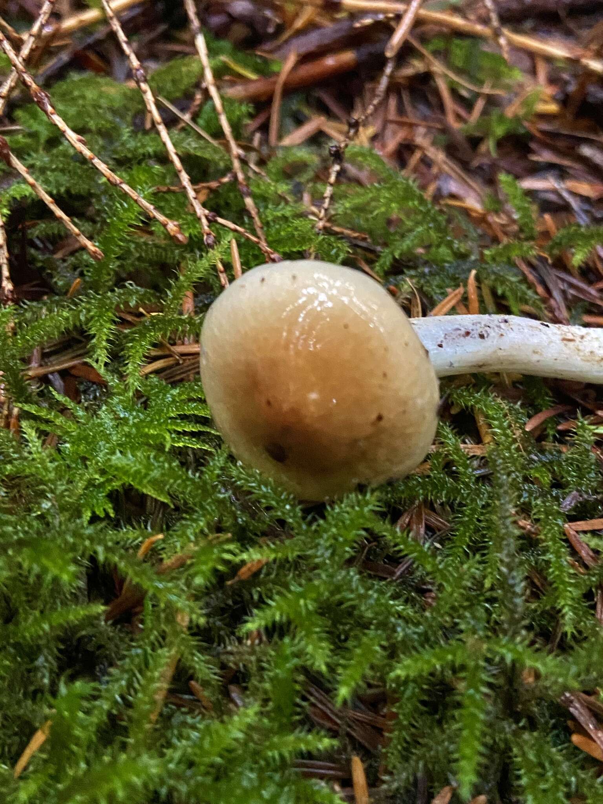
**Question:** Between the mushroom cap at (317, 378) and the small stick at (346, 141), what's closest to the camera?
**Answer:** mushroom cap

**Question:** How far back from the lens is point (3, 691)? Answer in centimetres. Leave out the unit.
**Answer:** 7.6

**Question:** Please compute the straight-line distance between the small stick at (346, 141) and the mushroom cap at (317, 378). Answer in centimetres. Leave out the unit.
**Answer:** 4.7

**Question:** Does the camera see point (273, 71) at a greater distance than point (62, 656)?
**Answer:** yes

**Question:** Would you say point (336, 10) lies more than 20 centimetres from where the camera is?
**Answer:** no

